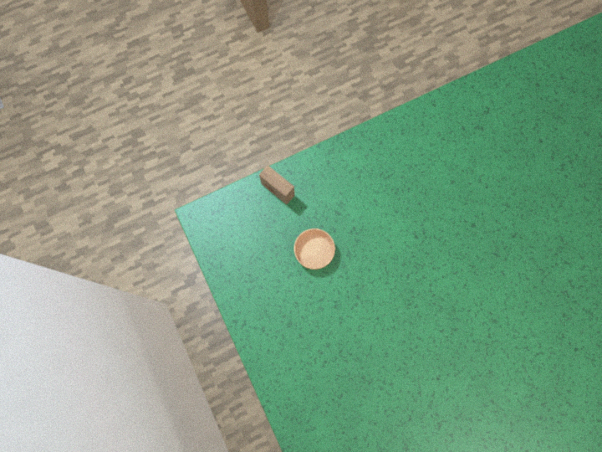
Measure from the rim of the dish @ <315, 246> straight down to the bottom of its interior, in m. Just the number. 0.025
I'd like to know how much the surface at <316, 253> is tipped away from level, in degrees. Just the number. 0
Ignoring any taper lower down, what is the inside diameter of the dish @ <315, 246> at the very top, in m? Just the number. 0.077
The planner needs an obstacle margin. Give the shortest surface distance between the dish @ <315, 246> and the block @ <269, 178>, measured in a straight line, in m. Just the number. 0.073
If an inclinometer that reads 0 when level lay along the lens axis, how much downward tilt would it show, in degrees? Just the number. 76
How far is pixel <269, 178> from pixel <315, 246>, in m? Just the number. 0.165
